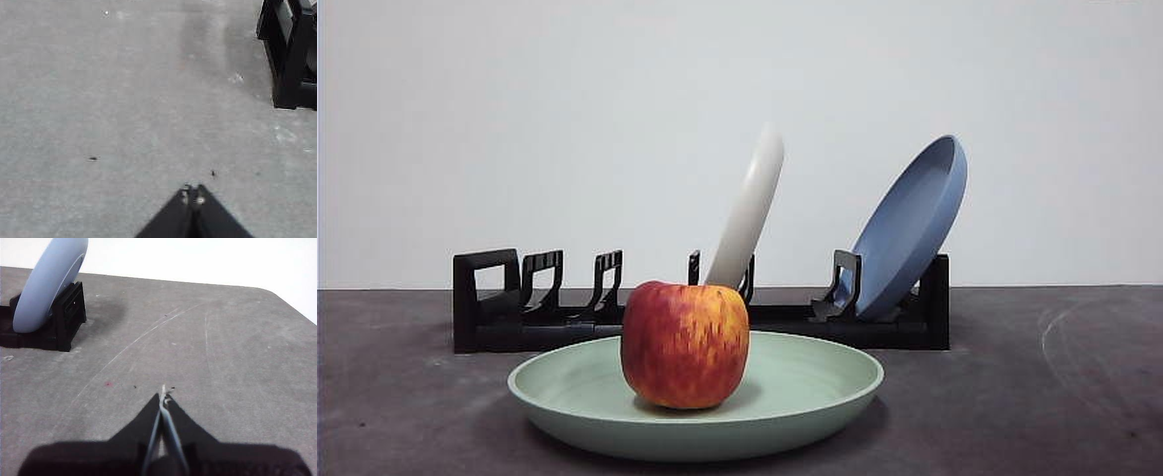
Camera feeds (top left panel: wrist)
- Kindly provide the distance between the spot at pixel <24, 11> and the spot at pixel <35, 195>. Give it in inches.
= 8.3
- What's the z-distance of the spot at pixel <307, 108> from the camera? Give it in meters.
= 0.349
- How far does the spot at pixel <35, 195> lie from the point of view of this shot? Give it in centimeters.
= 26.4
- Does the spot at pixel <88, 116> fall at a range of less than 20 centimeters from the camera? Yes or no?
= no
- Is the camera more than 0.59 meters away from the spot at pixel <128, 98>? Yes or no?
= no
